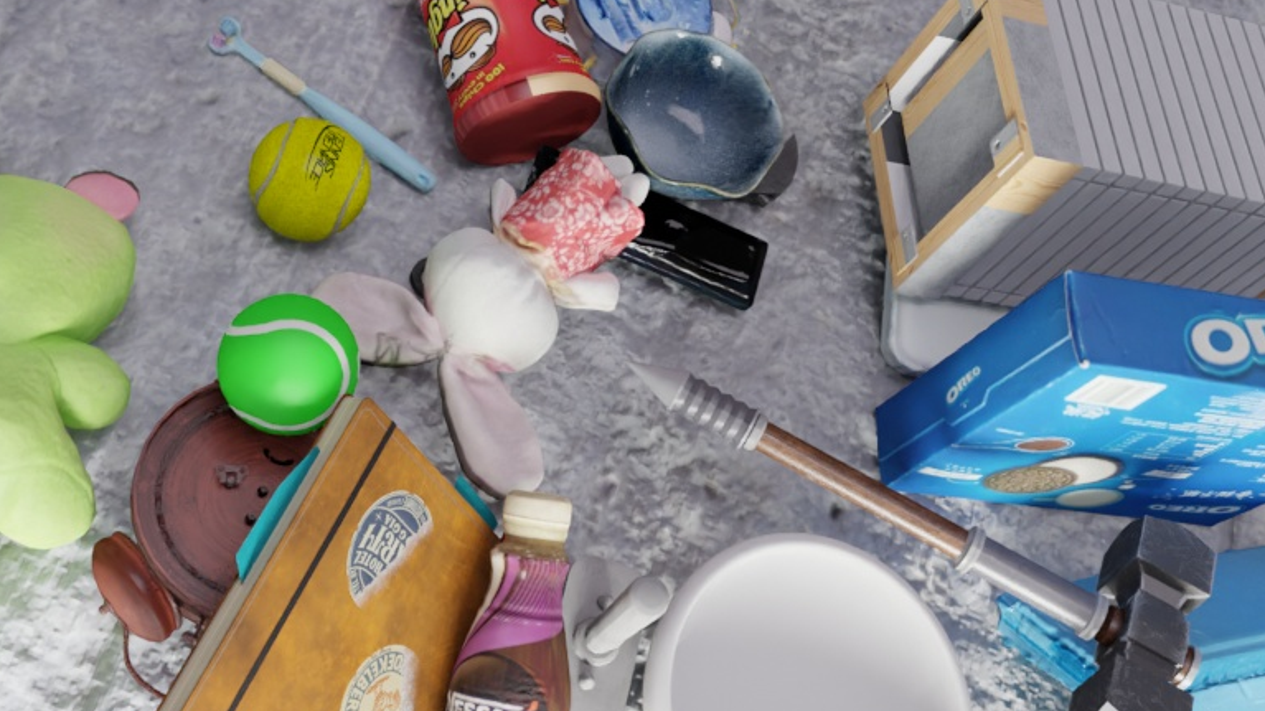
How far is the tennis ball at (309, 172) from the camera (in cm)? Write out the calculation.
Opposite edges: (309, 116), (309, 242)
Real size ≈ 6.8 cm
Size in the image = 242 − 116 = 126 px
Focal length ≈ 1510 px
Distance = focal length × real size ÷ size in the image = 1510 × 6.8 ÷ 126 = 81.5 cm
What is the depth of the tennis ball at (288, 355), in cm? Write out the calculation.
Opposite edges: (216, 364), (360, 364)
Real size ≈ 6.6 cm
Size in the image = 360 − 216 = 144 px
Distance = focal length × real size ÷ size in the image = 1510 × 6.6 ÷ 144 = 69.2 cm
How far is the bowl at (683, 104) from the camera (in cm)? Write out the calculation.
Opposite edges: (606, 114), (780, 114)
Real size ≈ 10.2 cm
Size in the image = 780 − 606 = 174 px
Distance = focal length × real size ÷ size in the image = 1510 × 10.2 ÷ 174 = 88.5 cm
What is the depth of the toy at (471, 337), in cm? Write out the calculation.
Opposite edges: (369, 364), (642, 175)
Real size ≈ 17.7 cm
Size in the image = √((642 − 369)² + (364 − 175)²) = 332 px
Distance = focal length × real size ÷ size in the image = 1510 × 17.7 ÷ 332 = 80.5 cm
